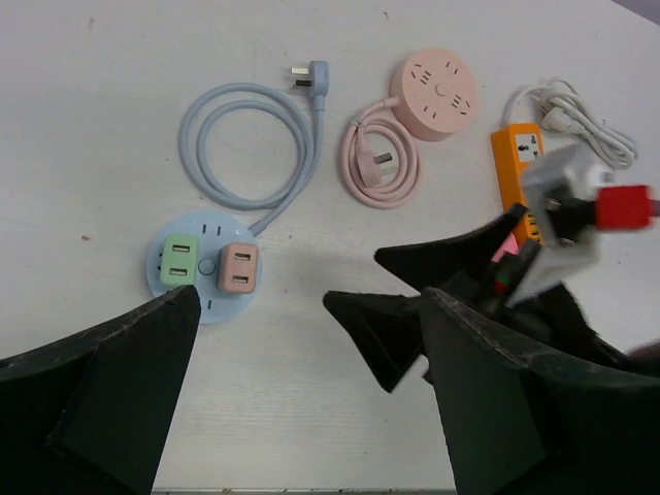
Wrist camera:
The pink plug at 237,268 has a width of 2.9 centimeters.
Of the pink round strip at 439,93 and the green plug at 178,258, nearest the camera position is the green plug.
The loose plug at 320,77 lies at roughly 40.8 centimeters from the camera.
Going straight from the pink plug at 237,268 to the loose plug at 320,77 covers 21.8 centimeters.
